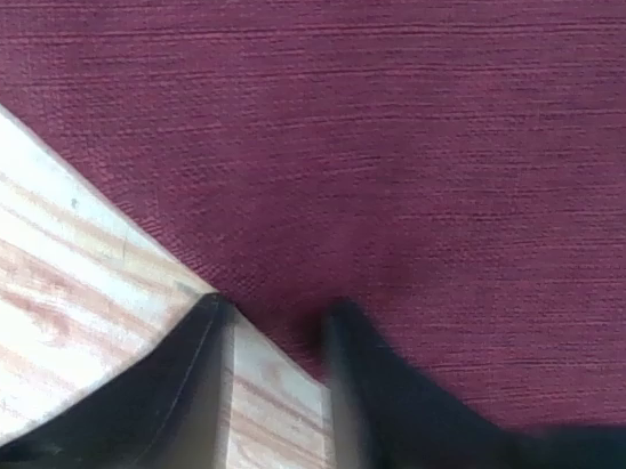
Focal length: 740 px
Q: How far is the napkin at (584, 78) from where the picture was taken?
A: 132 mm.
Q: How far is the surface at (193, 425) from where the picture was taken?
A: 98 mm.
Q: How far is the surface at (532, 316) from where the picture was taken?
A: 152 mm.
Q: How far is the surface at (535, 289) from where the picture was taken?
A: 149 mm.
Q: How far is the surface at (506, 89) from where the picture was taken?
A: 131 mm.
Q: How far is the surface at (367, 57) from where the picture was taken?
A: 127 mm.
